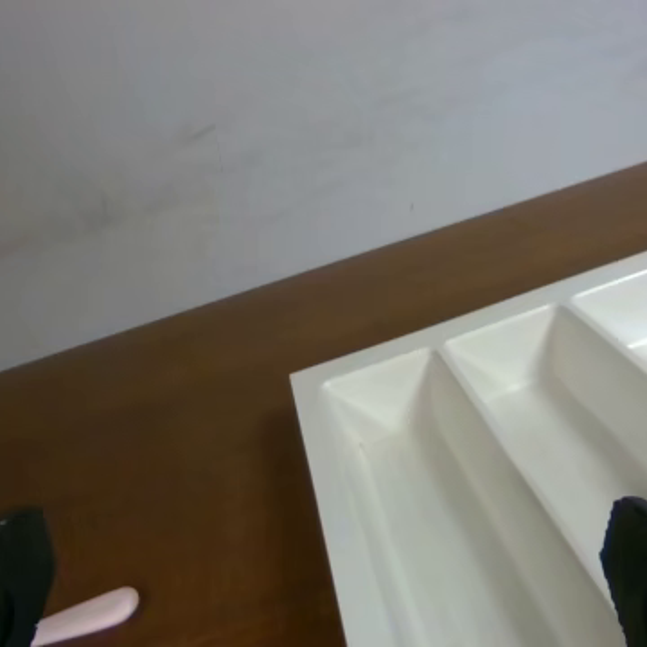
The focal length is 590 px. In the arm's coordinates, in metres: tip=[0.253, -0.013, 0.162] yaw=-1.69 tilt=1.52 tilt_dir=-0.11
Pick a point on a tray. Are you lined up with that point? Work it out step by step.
Tray: at (552, 434)
Where the gripper would land, going straight down: below the image
Error right in the image ~ 0.084 m
Error up in the image ~ 0.199 m
Image right, in the arm's axes = (cos(yaw), sin(yaw)) = (cos(-1.69), sin(-1.69)) = (-0.119, -0.993)
Image up, in the arm's axes = (-sin(yaw), cos(yaw)) = (0.993, -0.119)
Move = error right * image right + error up * image up = 0.084 * (-0.119, -0.993) + 0.199 * (0.993, -0.119) = (0.188, -0.107) m
Target = tip + move = (0.253, -0.013) + (0.188, -0.107) = (0.441, -0.120) m
Length of the move = sqrt(0.188**2 + (-0.107)**2) = 0.216 m
Lined up (within 0.02 m)? 0.216 >= 0.02, so no
